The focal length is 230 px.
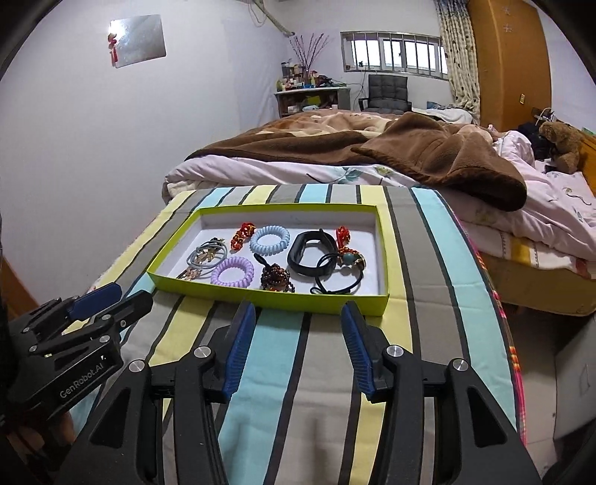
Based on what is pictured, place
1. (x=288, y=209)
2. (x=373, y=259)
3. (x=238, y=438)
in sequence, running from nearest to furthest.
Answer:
(x=238, y=438)
(x=373, y=259)
(x=288, y=209)

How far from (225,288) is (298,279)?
81 millimetres

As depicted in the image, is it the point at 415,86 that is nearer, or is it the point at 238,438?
the point at 238,438

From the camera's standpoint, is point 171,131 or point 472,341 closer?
point 472,341

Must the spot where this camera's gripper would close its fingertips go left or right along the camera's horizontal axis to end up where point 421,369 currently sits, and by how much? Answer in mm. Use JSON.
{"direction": "right", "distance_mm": 43}

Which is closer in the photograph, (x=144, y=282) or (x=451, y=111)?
(x=144, y=282)

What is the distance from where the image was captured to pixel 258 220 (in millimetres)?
340

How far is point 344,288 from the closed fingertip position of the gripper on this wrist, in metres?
0.108

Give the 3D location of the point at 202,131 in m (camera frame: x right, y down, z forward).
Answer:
(-0.705, -0.896, 1.450)

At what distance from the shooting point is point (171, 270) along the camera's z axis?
28.9 centimetres

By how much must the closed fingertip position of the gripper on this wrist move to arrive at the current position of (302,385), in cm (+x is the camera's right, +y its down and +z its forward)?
(0.4, 7.3, 3.3)

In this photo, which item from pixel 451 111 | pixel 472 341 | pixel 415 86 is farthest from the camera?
pixel 415 86

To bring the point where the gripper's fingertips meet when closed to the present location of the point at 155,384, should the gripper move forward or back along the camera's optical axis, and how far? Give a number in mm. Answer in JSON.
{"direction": "back", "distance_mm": 69}

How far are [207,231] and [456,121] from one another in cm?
233.3

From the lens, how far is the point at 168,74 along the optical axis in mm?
1001

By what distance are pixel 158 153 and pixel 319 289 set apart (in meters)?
1.474

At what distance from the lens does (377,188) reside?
1.301 ft

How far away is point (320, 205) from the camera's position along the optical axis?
0.308m

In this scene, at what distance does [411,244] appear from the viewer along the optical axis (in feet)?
0.893

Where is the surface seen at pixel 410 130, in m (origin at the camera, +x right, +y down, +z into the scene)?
(0.383, -0.402, 0.622)

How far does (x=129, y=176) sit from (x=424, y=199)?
4.721 ft

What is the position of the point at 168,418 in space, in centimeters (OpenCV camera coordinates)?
(-11.3, 14.8, 13.8)

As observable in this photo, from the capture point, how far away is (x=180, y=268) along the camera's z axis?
292 millimetres

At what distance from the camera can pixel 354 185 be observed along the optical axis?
41.0 cm

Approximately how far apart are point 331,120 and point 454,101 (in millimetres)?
1812

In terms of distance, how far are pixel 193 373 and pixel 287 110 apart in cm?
270.0

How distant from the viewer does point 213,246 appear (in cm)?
29.9
